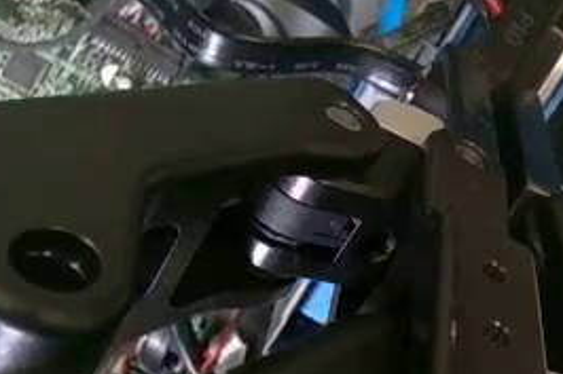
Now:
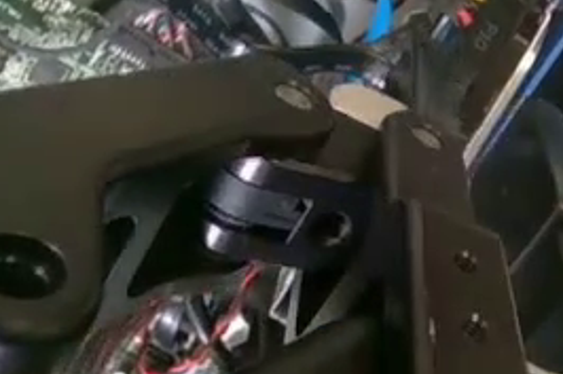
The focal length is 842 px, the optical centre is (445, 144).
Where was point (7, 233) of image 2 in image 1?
on the gripper
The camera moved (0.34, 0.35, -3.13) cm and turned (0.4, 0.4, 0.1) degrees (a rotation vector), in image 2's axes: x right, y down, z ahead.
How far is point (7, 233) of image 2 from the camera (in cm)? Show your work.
Same point in image 1: it moves with the camera, so can't triangulate
Depth by eye: about 6.9 cm
